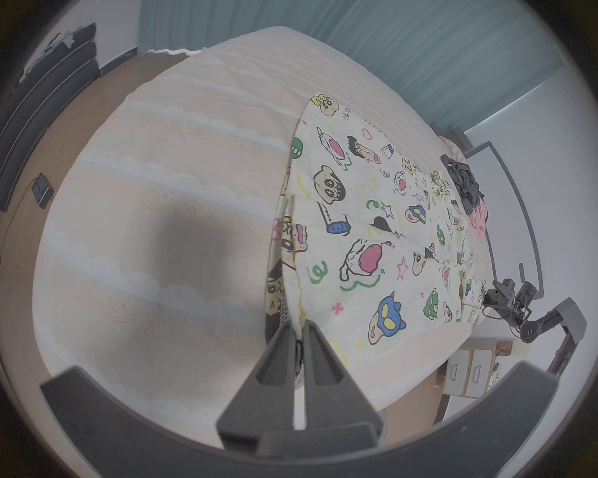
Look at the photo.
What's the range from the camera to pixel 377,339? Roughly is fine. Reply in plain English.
The image puts pixel 377,339 at a depth of 117 mm.
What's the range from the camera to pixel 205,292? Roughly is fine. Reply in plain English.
The image puts pixel 205,292 at a depth of 89 mm.
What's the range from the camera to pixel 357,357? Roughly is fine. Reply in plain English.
The image puts pixel 357,357 at a depth of 107 mm.
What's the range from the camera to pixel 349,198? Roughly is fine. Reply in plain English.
The image puts pixel 349,198 at a depth of 160 mm.
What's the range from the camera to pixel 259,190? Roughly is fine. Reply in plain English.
The image puts pixel 259,190 at a depth of 127 mm.
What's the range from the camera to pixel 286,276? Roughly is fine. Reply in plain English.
The image puts pixel 286,276 at a depth of 98 mm.
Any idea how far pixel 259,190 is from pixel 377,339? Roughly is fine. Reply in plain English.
The real-world distance between pixel 259,190 and pixel 377,339 is approximately 161 mm.
